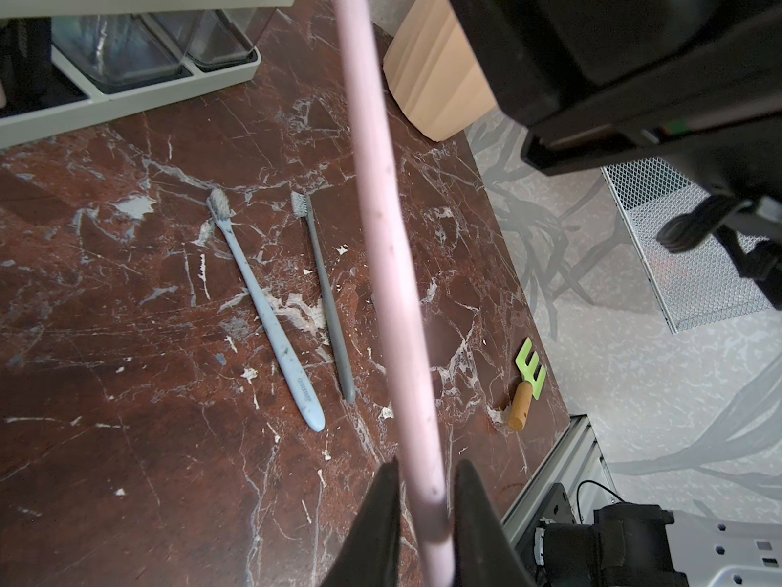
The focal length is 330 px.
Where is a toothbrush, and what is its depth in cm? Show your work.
Pixel: (300, 386)
Edge pixels: (212, 189), (320, 431)
Size in the image = sqrt((320 - 212)^2 + (431 - 189)^2) = 265 px
Real size: about 18.3 cm
Distance = focal length * real size / size in the image = 330 * 18.3 / 265 = 22.8 cm
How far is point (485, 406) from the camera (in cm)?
42.0
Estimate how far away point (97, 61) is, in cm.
20.7
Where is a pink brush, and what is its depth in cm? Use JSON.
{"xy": [421, 473], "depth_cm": 6.9}
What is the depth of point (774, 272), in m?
0.129
